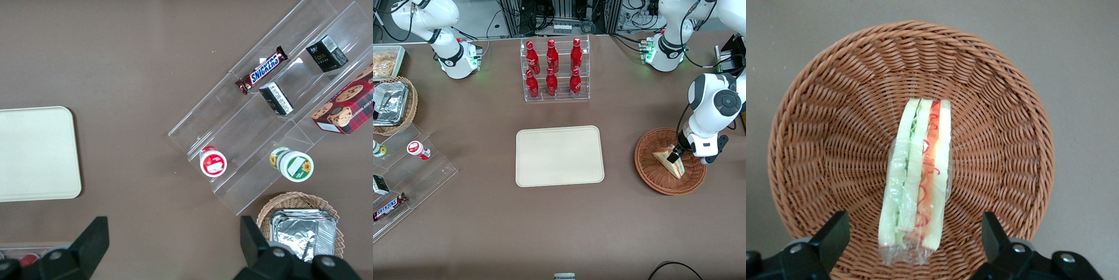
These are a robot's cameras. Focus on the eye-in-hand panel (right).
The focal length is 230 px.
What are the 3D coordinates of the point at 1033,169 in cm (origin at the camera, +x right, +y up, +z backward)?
(10.7, -2.8, -24.1)

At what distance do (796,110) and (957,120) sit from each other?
0.169 metres

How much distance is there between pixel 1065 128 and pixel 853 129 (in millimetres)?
263

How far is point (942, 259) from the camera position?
0.889ft

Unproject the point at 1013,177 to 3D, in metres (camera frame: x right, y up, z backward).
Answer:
(0.094, -0.040, -0.265)

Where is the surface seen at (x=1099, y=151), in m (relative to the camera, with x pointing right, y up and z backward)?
(0.215, -0.011, -0.292)

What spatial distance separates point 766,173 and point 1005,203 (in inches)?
11.73

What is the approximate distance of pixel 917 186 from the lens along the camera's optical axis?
0.596 ft

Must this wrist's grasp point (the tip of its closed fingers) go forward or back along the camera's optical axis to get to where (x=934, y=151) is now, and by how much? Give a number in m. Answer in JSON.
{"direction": "forward", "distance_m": 0.039}

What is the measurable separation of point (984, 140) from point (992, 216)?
0.141 m

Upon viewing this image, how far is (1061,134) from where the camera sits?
0.945ft

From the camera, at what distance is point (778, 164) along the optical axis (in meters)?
0.226

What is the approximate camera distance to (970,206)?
0.280 metres

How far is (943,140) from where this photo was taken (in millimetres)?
211

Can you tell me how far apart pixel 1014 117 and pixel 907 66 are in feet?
0.430

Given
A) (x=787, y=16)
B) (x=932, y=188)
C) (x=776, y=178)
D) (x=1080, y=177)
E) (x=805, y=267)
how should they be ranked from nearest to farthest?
(x=805, y=267) < (x=932, y=188) < (x=776, y=178) < (x=787, y=16) < (x=1080, y=177)

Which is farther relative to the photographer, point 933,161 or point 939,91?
point 939,91

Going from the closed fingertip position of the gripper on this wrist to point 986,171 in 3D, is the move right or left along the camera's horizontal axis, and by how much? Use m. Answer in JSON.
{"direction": "right", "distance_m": 0.075}

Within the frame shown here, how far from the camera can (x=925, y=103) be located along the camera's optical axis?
238 mm

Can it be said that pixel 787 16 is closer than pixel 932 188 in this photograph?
No

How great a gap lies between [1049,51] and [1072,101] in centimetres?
6.8

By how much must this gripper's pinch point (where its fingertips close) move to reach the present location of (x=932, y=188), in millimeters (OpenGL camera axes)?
(11, 16, -21)

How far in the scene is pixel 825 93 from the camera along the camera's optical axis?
236mm

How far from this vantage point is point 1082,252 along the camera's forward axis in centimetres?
31.0

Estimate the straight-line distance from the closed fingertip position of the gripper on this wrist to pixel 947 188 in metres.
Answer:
0.044

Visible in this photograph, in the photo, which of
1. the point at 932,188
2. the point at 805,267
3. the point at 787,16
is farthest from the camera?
the point at 787,16

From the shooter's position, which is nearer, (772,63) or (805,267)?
(805,267)
